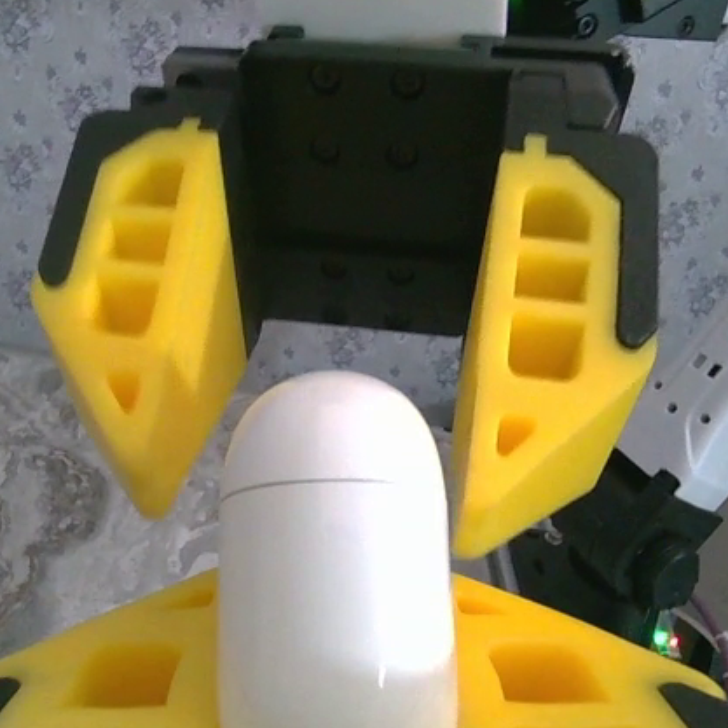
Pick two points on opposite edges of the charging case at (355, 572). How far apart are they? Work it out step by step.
Actual size ≈ 2.0 cm
Endpoints: (220, 572), (449, 572)
Size in the image = 449 - 220 = 229 px
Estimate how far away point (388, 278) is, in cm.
16.1
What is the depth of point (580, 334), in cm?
10.1
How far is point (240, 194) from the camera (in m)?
0.140
